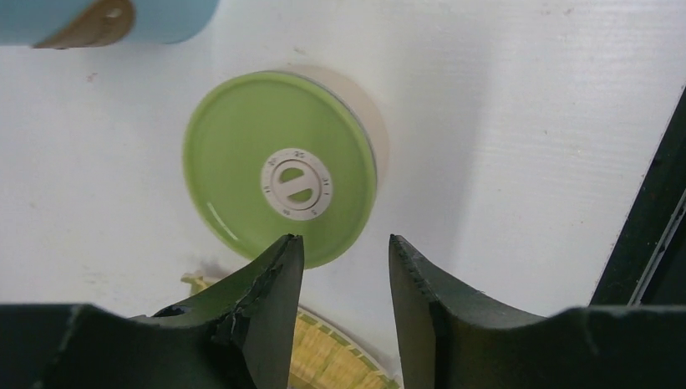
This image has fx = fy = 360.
Operator: Identify whichever of the yellow woven mat at (x=340, y=363) and the spot at pixel (x=220, y=201) lies farther from the camera.
Robot: The yellow woven mat at (x=340, y=363)
Operator: How far back from the lens is the tall light-blue cylinder at (x=156, y=16) in inches?
Robot: Approximately 8.3 inches
Operator: For this image, is the spot at pixel (x=641, y=66) less than 20 inches away from the camera? Return a boolean.
Robot: True
Operator: Need depth of the spot at pixel (x=329, y=116) from the camera. Report lengths in inches.
Robot: Approximately 7.1 inches
